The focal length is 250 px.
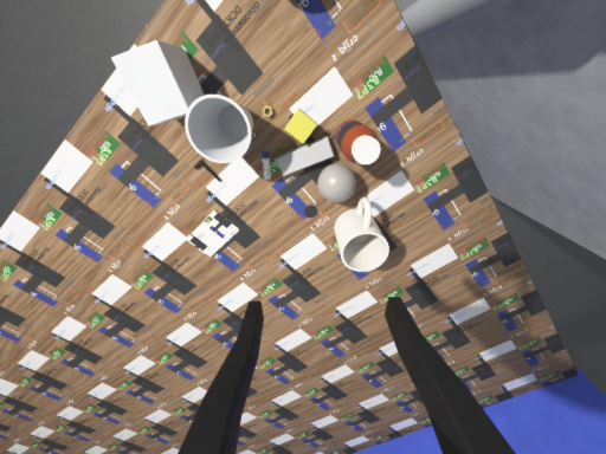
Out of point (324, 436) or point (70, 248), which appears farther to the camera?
point (324, 436)

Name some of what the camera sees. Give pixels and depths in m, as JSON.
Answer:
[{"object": "mug", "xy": [362, 246], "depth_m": 0.441}, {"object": "ball", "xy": [336, 182], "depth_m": 0.345}, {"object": "battery", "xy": [265, 163], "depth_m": 0.375}, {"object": "cup", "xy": [219, 128], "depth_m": 0.355}, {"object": "block", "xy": [305, 156], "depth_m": 0.364}, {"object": "bottle", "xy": [358, 142], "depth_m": 0.274}]

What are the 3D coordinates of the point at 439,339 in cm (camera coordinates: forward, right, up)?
(59.4, 32.6, -27.0)

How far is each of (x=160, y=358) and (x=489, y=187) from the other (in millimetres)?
1539

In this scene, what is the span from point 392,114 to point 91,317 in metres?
0.715

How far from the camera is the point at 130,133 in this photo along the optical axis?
0.362m

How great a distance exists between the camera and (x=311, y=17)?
0.987 ft

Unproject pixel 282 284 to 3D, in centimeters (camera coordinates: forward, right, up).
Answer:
(50.5, -4.2, -11.6)

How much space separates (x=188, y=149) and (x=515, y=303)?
71.0 cm

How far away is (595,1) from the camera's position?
41.3cm

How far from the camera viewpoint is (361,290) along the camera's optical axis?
515 millimetres

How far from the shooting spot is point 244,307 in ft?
1.757

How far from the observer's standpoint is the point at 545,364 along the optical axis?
64.7 centimetres

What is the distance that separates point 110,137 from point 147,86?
0.147 metres

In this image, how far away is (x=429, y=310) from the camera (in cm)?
54.5

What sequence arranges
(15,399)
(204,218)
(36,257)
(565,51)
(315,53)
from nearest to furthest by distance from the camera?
(315,53), (204,218), (36,257), (565,51), (15,399)

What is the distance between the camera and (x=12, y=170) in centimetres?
129.0

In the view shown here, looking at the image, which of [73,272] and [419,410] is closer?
[73,272]
